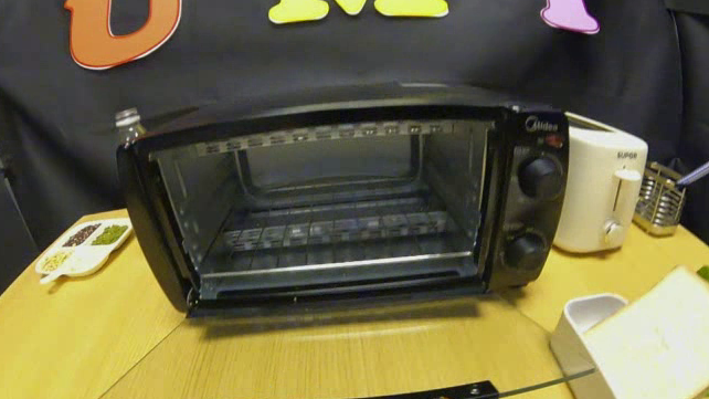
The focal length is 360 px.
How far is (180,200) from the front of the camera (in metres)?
0.264

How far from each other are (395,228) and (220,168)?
202 mm

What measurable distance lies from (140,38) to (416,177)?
604 mm

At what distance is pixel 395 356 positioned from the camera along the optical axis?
24.7cm

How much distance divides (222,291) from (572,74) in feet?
2.618

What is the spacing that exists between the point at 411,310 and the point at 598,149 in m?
0.267

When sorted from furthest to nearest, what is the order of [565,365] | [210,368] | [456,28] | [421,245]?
1. [456,28]
2. [421,245]
3. [210,368]
4. [565,365]

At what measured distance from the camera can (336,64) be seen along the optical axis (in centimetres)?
60.2

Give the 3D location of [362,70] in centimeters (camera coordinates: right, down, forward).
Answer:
(1.5, -27.2, 60.9)

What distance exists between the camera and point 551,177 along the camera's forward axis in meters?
0.230

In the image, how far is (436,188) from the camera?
0.385 meters

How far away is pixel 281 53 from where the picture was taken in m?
0.586

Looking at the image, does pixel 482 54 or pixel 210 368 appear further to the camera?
pixel 482 54

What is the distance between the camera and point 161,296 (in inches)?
13.03

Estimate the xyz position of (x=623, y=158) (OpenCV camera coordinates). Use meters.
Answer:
(0.284, -0.066, 0.296)

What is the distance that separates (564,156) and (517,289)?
0.161 meters

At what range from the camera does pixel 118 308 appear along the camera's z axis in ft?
1.021

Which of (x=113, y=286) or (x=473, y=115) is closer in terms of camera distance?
(x=473, y=115)

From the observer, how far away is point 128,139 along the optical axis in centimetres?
21.4

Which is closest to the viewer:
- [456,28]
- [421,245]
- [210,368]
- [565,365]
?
[565,365]

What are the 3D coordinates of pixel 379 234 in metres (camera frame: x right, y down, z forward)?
(0.025, 0.039, 0.347)

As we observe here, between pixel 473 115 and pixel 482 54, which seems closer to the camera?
pixel 473 115

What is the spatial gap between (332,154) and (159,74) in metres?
0.414
